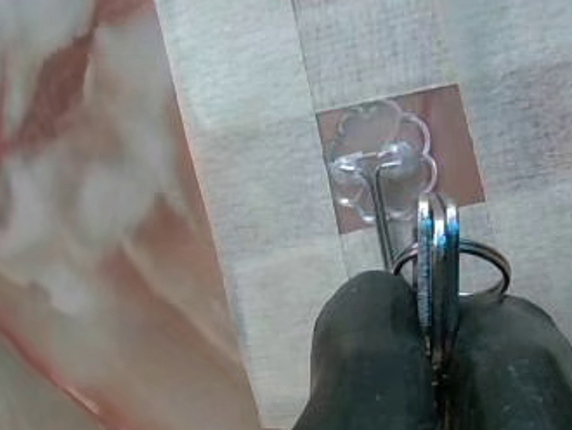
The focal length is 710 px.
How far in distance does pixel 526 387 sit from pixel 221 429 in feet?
0.406

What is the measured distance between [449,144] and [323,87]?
2.9cm

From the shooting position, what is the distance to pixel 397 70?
0.430 ft

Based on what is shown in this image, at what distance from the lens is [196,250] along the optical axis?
0.170m

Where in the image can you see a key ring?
(437, 278)

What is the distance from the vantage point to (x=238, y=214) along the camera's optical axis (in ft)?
0.524

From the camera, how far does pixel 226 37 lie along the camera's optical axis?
0.500ft

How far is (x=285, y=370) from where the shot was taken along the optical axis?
0.530 feet

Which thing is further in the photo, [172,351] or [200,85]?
[172,351]

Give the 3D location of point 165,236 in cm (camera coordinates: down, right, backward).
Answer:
(0.5, -2.8, -17.5)

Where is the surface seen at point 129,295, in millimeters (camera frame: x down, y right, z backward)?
(21, -40, -187)

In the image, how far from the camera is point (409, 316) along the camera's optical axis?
9.3 cm

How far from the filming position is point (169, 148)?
0.168 m

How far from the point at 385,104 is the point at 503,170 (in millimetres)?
26

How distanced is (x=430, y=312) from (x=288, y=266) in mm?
62

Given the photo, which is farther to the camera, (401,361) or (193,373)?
(193,373)

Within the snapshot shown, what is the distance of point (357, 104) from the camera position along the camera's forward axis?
0.449 feet

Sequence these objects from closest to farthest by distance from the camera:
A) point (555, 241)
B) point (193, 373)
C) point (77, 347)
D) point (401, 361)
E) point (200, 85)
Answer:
point (401, 361) < point (555, 241) < point (200, 85) < point (193, 373) < point (77, 347)

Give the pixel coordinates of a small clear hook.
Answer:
(387, 169)
